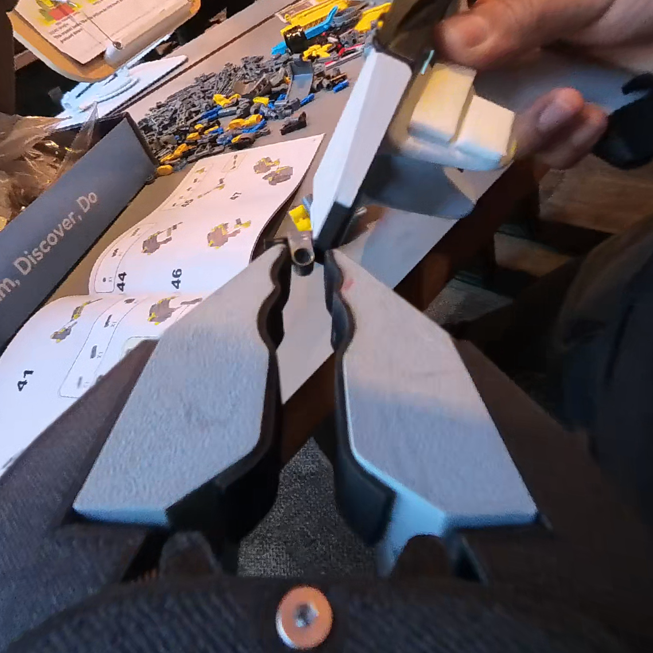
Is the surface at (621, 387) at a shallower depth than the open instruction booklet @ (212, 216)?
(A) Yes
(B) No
A
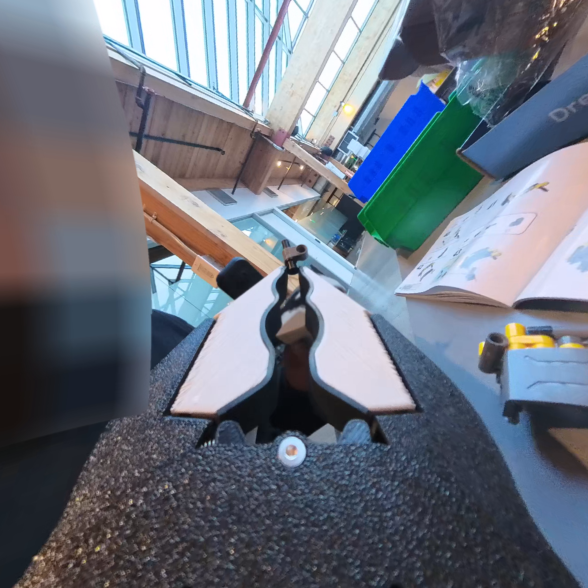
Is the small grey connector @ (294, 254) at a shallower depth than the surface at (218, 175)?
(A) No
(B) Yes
B
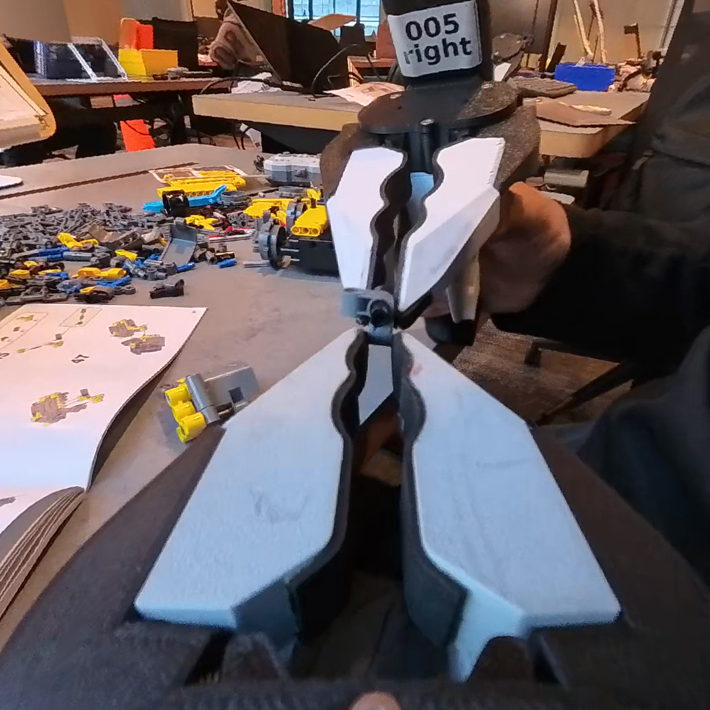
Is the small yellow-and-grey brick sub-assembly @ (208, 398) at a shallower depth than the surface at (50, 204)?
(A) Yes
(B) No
A
